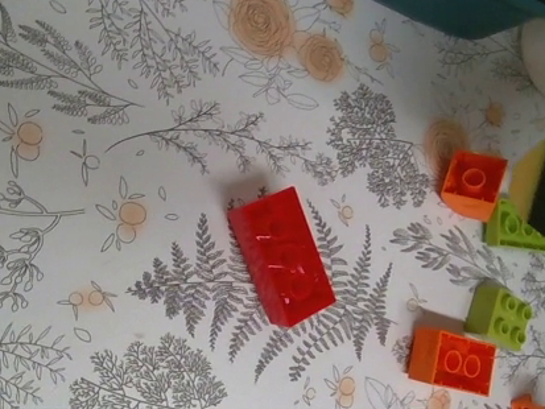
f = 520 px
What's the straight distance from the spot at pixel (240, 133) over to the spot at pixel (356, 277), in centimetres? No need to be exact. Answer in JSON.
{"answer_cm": 11}
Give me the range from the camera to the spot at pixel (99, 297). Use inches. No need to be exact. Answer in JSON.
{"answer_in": 9}
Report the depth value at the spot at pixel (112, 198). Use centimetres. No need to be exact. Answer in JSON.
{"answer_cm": 24}
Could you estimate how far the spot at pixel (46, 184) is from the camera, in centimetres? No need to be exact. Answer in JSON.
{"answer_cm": 23}
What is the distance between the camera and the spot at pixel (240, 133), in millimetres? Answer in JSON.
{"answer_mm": 276}
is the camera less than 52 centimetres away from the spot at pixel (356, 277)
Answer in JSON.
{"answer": true}
